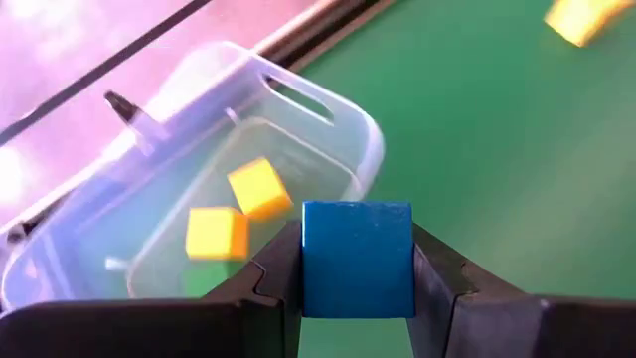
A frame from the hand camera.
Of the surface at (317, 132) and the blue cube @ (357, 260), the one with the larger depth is the surface at (317, 132).
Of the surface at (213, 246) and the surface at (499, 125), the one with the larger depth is the surface at (499, 125).
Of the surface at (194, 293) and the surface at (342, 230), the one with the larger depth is the surface at (194, 293).
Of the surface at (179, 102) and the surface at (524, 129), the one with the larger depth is the surface at (179, 102).
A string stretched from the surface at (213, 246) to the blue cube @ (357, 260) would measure fifteen centimetres.
